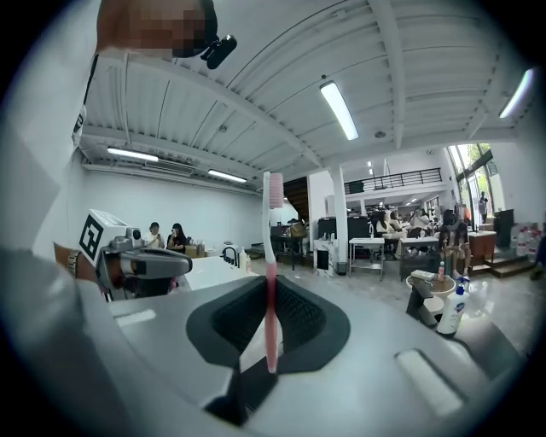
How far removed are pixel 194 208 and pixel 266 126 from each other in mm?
3475

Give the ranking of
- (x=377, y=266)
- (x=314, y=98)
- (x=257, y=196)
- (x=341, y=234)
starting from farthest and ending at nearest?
(x=257, y=196)
(x=341, y=234)
(x=377, y=266)
(x=314, y=98)

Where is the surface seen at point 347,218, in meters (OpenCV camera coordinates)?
(1.913, 0.086, 3.047)

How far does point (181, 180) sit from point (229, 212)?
2.050 metres

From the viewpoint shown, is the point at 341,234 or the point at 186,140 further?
the point at 341,234

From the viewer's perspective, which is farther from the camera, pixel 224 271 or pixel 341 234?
pixel 341 234

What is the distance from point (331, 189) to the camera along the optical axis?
5040 mm

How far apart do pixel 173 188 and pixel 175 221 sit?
41.54 inches

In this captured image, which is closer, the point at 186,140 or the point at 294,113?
the point at 294,113

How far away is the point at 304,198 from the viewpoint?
4871 millimetres

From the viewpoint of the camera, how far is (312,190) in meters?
3.794

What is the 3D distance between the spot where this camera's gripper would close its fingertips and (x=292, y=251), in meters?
3.377

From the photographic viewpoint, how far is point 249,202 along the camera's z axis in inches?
217.67

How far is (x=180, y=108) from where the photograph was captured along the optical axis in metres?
1.390

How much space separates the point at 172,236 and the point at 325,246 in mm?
3304

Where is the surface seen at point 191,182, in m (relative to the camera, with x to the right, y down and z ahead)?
(-2.533, -1.011, 3.571)

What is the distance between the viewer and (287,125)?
2.041 m

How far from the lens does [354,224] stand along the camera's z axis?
2.951m

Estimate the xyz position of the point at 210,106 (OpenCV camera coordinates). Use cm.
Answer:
(-94.1, -162.8, 148.6)

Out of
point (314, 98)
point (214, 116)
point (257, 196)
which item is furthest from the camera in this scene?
point (257, 196)

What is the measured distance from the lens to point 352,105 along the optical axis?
1436mm

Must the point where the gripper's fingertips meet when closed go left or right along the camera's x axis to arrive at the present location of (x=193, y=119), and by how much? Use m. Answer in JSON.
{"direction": "left", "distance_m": 1.329}

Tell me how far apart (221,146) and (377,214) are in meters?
4.055

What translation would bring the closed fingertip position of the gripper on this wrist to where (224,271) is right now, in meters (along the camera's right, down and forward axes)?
(-0.623, 0.694, 1.445)

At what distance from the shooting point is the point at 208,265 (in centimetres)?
174.8

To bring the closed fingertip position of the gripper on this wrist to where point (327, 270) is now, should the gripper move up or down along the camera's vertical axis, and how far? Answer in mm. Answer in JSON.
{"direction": "down", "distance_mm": 1164}

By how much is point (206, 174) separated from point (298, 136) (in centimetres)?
317.1
